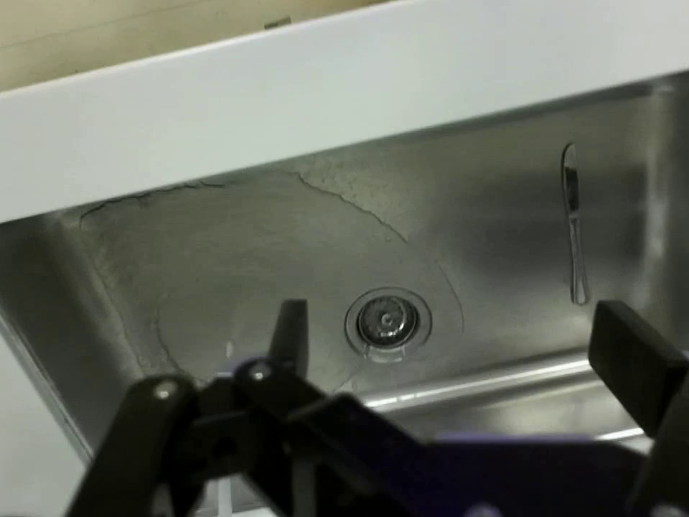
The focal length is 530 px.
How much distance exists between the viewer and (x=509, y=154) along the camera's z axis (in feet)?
1.932

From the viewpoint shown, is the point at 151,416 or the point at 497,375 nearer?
the point at 151,416

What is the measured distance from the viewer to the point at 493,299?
26.53 inches

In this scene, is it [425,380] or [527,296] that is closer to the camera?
[527,296]

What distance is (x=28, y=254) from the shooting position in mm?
554

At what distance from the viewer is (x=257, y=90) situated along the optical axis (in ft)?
1.375

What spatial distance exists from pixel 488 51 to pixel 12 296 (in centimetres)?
49.4

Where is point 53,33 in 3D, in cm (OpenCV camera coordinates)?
(-58.2, -45.0, 106.0)

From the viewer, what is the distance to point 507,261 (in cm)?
65.1

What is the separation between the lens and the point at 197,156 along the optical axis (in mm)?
440

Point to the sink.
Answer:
(245, 279)

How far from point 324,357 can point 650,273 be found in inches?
16.91

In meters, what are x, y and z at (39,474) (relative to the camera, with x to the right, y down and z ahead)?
(-0.345, 0.245, 0.598)

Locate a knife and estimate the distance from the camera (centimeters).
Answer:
(573, 222), 62.8 centimeters

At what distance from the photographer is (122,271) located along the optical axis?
0.636m

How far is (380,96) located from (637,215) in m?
0.386

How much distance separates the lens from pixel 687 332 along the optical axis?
65.2 cm

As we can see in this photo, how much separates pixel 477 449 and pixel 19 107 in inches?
17.71

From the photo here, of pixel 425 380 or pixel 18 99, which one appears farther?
pixel 425 380
